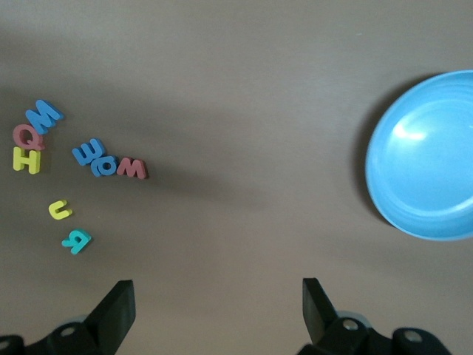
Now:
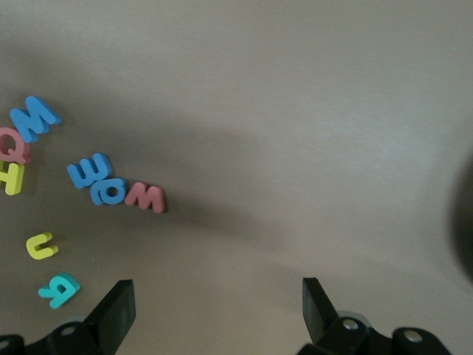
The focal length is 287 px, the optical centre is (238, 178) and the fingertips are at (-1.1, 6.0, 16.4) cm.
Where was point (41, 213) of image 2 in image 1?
[56, 185]
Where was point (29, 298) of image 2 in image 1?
[55, 248]
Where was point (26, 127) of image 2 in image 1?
[38, 123]
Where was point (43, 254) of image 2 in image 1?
[61, 215]
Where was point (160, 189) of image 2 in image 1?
[142, 162]
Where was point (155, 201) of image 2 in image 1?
[139, 171]
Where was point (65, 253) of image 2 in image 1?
[77, 213]
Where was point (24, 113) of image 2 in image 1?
[36, 113]
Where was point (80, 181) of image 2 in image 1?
[83, 160]
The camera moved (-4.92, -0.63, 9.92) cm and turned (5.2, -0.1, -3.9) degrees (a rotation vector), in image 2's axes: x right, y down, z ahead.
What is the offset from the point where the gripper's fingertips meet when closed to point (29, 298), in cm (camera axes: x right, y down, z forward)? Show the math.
Match in image 1: (55, 248)
Lens distortion: small
Without the rotation = (55, 248) rotated by (-5.2, 0.1, 3.9) degrees = (46, 263)
Shift in y = 263 - 298 = -35 px
Pixels from centre = 263 - 178 = 85 px
Depth = (focal length * move down - pixels from centre * move ahead) / shift = (287 * (-0.63) - 85 * 9.92) / (-35) = (-180.81 - 843.2) / (-35) = -1024.01 / (-35) = 29.3 cm
Right of the camera ≈ -21.6 cm
Down from the camera ≈ 12.4 cm
From the fingertips = (right, down, depth) - fingertips = (-21.6, 12.4, 29.3) - (-1.1, 6.0, 16.4) = (-20.5, 6.4, 12.9) cm
Between the fingers? no
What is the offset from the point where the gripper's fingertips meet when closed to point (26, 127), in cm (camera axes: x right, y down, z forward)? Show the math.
Match in image 1: (38, 123)
Lens distortion: small
Without the rotation = (38, 123) rotated by (-5.2, 0.1, 3.9) degrees = (45, 136)
Shift in x = 45 - 26 = 19 px
Pixels from centre = 45 - 238 = -193 px
Depth = (focal length * move right - pixels from centre * move ahead) / shift = (287 * (-4.92) - (-193) * 9.92) / 19 = (-1412.04 - (-1914.56)) / 19 = 502.52 / 19 = 26.4 cm
Right of the camera ≈ -19.8 cm
Down from the camera ≈ -4.7 cm
From the fingertips = (right, down, depth) - fingertips = (-19.8, -4.7, 26.4) - (-1.1, 6.0, 16.4) = (-18.7, -10.7, 10.0) cm
Between the fingers? no
